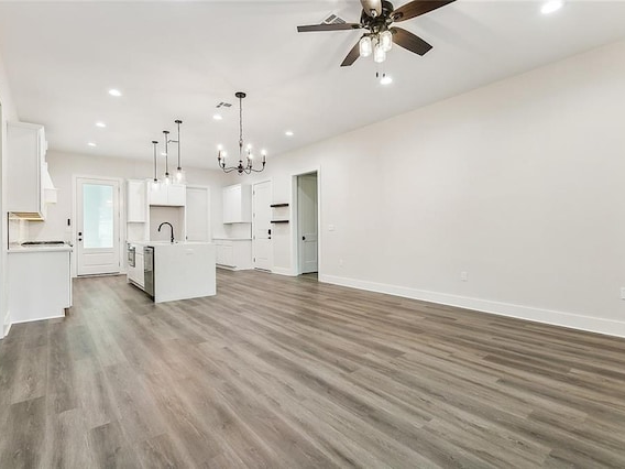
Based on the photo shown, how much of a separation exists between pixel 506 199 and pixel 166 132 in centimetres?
570

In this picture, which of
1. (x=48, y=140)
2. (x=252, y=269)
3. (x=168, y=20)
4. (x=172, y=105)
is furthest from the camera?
(x=252, y=269)

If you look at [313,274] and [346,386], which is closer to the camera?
[346,386]

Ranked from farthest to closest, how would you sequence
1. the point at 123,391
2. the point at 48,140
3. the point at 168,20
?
1. the point at 48,140
2. the point at 168,20
3. the point at 123,391

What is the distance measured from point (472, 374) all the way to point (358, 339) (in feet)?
3.42

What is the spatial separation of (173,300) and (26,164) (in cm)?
251

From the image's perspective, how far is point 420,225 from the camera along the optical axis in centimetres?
486

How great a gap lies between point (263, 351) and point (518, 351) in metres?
2.28

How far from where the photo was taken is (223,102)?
4.45 m

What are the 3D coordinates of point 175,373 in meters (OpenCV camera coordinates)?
(-1.06, 1.07, 2.35)

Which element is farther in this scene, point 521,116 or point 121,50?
point 521,116

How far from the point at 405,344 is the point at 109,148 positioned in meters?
7.27

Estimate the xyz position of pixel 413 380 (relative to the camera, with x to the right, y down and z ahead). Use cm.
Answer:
(73, 106, 227)

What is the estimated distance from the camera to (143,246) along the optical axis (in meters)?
5.21

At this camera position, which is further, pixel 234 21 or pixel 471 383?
pixel 234 21

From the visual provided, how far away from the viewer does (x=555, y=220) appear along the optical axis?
361cm

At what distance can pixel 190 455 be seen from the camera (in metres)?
1.49

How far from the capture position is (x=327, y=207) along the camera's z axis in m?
6.42

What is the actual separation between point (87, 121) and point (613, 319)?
767cm

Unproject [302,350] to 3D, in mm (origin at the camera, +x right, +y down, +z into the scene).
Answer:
(-99, 1058, 2810)

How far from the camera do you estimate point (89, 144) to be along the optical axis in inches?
256

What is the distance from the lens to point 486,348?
2884 mm

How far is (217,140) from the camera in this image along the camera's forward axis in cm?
633
